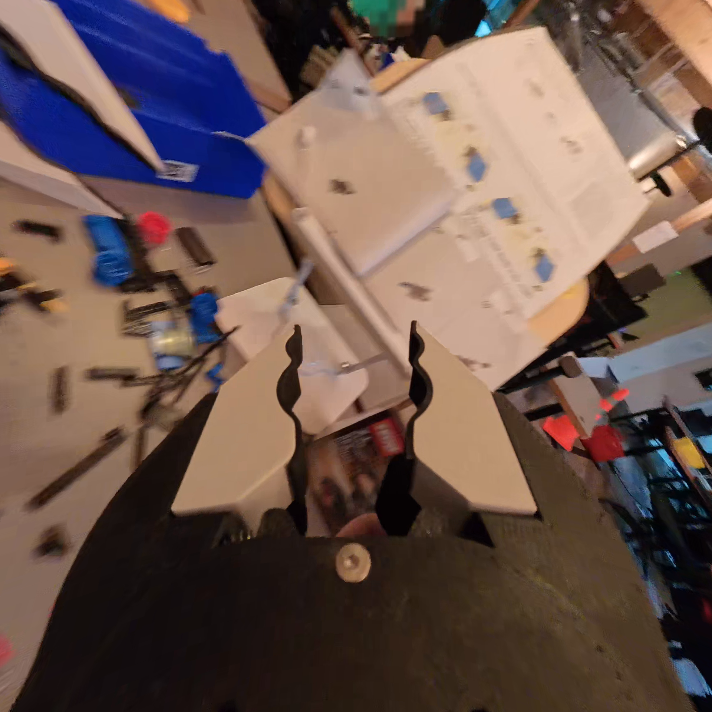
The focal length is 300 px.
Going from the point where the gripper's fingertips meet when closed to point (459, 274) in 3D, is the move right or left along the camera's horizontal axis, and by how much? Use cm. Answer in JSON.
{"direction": "right", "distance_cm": 10.8}

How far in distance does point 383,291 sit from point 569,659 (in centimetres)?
28.3

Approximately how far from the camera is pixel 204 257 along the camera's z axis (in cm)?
40.0

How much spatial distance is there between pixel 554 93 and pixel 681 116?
6.543 meters

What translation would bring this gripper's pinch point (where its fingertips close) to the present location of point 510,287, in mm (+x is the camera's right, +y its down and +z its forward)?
(167, -59, 172)

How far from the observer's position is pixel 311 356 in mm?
446

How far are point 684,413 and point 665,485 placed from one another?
1164mm

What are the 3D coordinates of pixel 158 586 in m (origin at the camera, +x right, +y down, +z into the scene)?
(-0.031, 0.036, 0.047)

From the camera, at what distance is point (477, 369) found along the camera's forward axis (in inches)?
12.70

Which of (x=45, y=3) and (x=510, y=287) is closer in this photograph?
(x=45, y=3)

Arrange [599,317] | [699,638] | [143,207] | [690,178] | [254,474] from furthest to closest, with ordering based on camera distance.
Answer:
[690,178] → [699,638] → [599,317] → [143,207] → [254,474]

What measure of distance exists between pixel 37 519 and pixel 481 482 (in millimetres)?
321

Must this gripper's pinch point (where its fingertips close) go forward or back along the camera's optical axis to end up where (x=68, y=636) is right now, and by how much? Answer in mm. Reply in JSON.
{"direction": "back", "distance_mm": 108}

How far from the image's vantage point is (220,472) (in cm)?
6.8

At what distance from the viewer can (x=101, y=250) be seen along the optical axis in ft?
1.063

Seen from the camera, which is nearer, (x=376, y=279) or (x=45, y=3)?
(x=45, y=3)

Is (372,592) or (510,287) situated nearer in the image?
(372,592)

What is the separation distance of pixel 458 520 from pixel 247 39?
1.055m

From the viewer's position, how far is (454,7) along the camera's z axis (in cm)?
144.2

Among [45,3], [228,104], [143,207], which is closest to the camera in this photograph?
[45,3]

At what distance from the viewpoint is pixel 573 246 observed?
0.337m

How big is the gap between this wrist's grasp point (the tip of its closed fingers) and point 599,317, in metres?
1.098

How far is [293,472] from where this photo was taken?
0.071 metres

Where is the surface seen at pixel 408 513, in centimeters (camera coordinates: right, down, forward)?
(3.5, 10.5, 19.9)

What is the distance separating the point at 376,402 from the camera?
1.670 feet

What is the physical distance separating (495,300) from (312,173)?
0.229 meters

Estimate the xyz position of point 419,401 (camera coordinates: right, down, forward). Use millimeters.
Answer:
(22, 16, 105)
